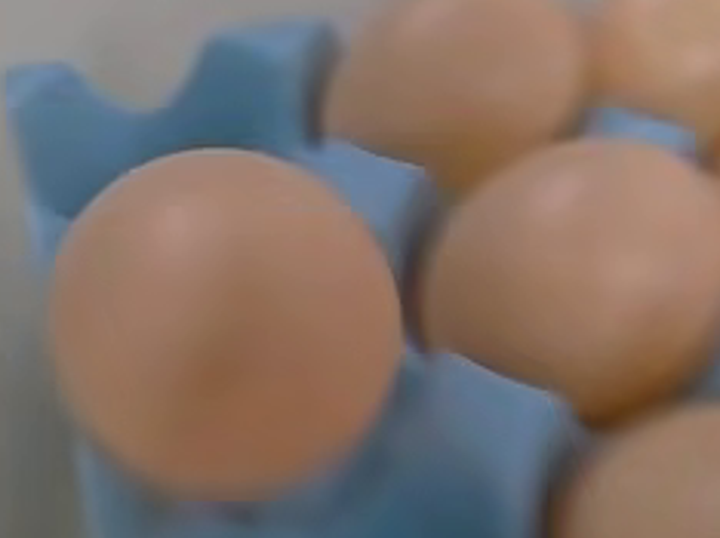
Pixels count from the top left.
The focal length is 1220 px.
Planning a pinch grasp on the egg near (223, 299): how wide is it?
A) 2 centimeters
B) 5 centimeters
B
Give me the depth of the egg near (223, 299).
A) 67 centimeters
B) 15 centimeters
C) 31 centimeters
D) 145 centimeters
B
